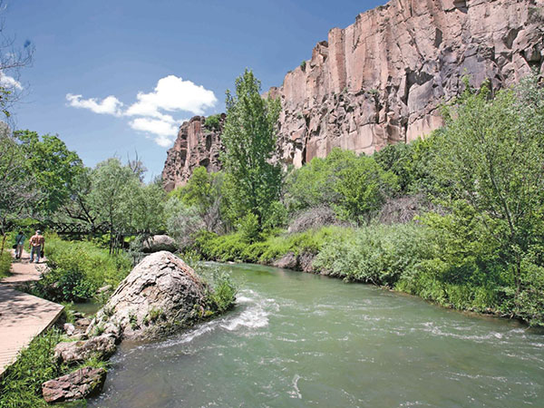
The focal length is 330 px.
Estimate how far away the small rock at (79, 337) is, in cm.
623.0
